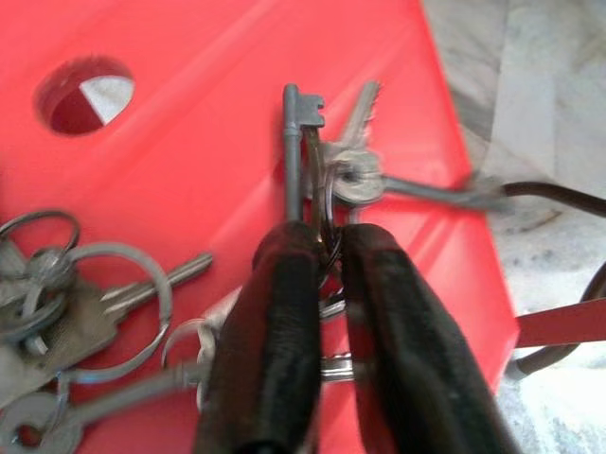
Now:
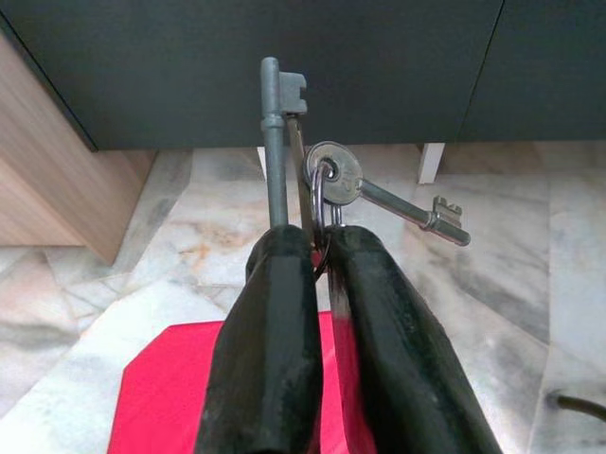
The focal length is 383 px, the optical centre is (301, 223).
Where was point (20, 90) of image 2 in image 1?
out of view
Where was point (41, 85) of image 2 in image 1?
out of view
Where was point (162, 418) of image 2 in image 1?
out of view
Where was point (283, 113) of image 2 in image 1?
on the gripper
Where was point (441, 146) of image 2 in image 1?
out of view
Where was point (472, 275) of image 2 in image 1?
hidden
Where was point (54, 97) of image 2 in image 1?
out of view
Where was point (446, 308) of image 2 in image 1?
hidden
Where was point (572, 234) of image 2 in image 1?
[529, 30]
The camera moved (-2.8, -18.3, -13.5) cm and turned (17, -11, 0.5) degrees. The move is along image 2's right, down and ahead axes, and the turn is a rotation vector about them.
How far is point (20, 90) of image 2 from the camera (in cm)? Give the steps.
Same point in image 1: out of view, so can't triangulate
Depth by eye ≈ 65.8 cm
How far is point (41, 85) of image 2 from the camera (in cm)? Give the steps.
Same point in image 1: out of view, so can't triangulate
Depth by eye ≈ 69.4 cm
